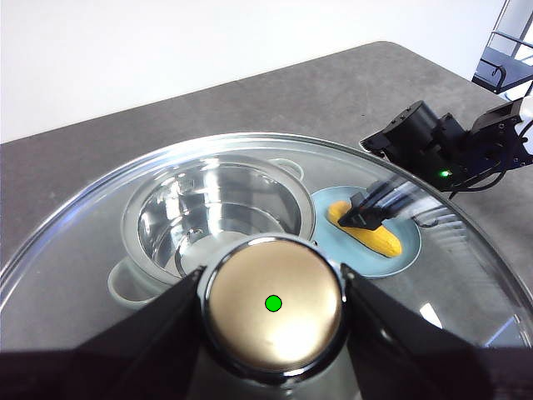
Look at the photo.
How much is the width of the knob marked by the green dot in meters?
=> 0.039 m, roughly.
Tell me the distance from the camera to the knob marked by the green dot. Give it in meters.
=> The camera is 0.098 m from the knob marked by the green dot.
